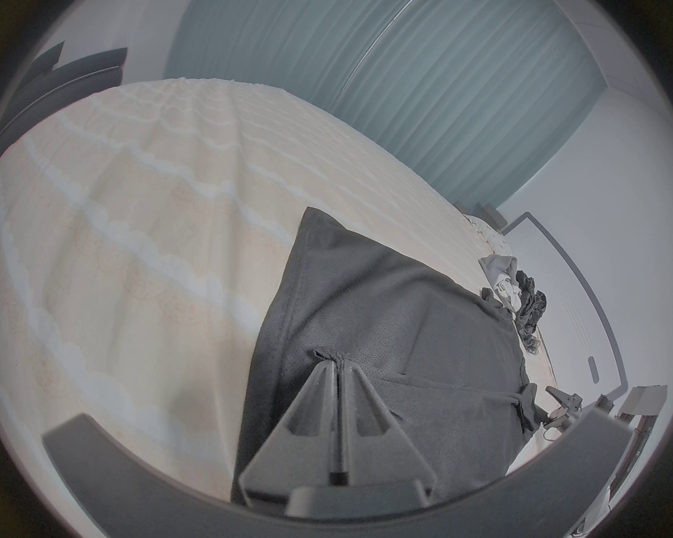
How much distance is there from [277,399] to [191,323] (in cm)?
6.0

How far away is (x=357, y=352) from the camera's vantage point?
0.115 meters

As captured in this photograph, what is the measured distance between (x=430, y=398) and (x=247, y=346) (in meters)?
0.149

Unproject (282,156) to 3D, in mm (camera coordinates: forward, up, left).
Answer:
(239, 165, 79)

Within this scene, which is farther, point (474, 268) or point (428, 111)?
point (428, 111)

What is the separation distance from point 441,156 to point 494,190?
0.708 meters

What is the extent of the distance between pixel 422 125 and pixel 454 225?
39.13 inches

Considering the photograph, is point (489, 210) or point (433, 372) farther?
point (489, 210)

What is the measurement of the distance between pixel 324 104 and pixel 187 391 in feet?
5.242

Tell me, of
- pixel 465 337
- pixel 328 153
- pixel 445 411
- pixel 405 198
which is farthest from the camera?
pixel 405 198

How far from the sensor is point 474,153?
1.149m

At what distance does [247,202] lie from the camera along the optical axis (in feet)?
0.487

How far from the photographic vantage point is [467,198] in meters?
1.488

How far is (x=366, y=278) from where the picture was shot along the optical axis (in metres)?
0.160

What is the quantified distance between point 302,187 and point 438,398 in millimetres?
266

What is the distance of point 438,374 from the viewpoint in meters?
0.143

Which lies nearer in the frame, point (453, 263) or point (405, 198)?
point (453, 263)

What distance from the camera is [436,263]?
0.993 ft

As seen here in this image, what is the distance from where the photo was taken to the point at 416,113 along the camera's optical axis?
103.1 centimetres

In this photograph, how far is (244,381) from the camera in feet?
0.257

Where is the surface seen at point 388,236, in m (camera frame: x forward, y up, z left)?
(0.257, 0.048, -0.074)

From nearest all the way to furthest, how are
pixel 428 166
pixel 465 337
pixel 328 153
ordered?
pixel 465 337 < pixel 328 153 < pixel 428 166

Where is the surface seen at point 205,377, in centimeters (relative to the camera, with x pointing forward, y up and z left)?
(7.0, -5.3, 6.4)
